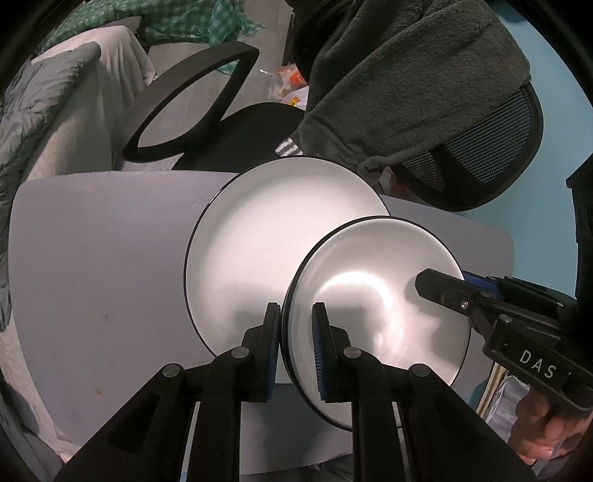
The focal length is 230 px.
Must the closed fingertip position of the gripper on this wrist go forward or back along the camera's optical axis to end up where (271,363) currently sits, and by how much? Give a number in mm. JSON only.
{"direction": "back", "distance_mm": 53}

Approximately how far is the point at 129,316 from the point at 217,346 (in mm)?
93

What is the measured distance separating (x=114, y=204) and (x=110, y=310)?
0.322 feet

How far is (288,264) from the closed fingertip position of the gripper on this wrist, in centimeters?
5.6

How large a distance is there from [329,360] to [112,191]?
21.8 centimetres

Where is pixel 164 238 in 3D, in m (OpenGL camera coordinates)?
(-0.112, 0.009, -0.172)

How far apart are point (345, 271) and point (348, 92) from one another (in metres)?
0.342

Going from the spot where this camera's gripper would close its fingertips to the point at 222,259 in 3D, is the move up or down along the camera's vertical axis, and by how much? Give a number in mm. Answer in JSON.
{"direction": "up", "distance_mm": 28}

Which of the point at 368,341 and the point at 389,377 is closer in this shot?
the point at 389,377

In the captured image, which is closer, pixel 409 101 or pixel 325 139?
pixel 409 101

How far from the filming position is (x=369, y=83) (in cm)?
28.2

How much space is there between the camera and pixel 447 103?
23.6 cm

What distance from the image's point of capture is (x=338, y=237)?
11.2cm

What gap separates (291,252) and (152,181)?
13.9 cm

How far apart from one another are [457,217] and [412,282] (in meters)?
0.240

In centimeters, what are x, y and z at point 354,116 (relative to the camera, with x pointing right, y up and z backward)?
(10.9, 24.2, -35.1)

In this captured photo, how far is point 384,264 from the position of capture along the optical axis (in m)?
0.134

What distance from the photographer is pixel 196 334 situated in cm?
18.1

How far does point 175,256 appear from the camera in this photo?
17.5 centimetres

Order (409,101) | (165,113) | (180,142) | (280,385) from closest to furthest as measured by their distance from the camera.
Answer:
(280,385), (409,101), (180,142), (165,113)

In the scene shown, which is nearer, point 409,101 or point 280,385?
point 280,385

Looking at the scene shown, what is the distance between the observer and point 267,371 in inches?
2.84

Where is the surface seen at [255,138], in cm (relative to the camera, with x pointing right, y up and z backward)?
(-7.5, 21.6, -40.0)

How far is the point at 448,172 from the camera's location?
338 mm

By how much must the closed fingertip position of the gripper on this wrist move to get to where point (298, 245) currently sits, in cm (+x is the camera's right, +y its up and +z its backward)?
(0.4, 3.9, -5.1)

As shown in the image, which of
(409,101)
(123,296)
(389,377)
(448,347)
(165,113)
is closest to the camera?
(389,377)

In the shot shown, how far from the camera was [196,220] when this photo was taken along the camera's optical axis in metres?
0.181
